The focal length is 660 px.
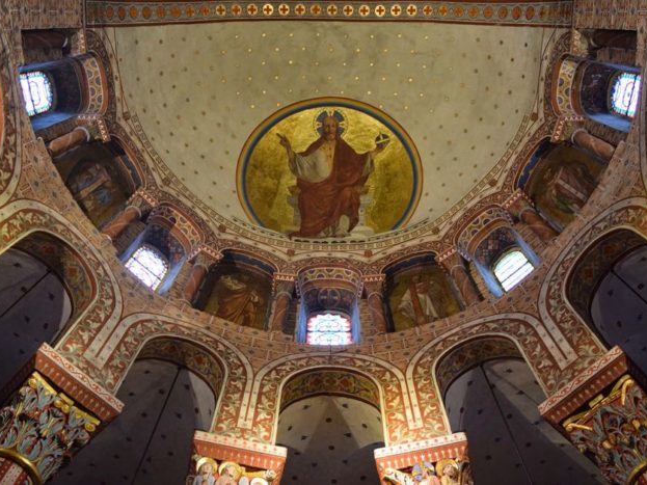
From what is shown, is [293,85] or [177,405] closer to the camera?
[177,405]

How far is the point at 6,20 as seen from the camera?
1150cm

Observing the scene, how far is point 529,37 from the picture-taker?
1677 cm

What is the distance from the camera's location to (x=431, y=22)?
58.6 ft

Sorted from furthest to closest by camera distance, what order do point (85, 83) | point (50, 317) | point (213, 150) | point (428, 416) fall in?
point (213, 150) → point (85, 83) → point (50, 317) → point (428, 416)

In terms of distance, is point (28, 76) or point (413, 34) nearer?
point (28, 76)

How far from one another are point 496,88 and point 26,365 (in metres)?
13.7

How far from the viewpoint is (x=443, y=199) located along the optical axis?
18.2 metres

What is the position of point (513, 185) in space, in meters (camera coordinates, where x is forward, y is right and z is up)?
(16.43, 4.76, 1.43)

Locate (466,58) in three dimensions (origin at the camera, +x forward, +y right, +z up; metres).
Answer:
(18.32, 4.01, 5.14)

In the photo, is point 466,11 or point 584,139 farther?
point 466,11

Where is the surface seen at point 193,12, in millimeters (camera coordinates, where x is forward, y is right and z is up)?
(17430, -3449, 6098)

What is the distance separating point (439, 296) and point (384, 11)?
808cm

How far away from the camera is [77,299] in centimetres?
1286

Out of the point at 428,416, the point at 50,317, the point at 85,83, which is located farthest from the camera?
the point at 85,83

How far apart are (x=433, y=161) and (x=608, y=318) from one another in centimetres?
776

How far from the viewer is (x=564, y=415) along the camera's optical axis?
9.95 m

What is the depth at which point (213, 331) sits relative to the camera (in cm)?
1344

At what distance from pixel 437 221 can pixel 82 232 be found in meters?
8.89

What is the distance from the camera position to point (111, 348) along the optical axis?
1168cm

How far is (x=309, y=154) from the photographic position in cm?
1994

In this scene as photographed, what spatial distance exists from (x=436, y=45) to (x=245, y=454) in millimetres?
12871

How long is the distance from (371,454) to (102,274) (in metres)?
6.58
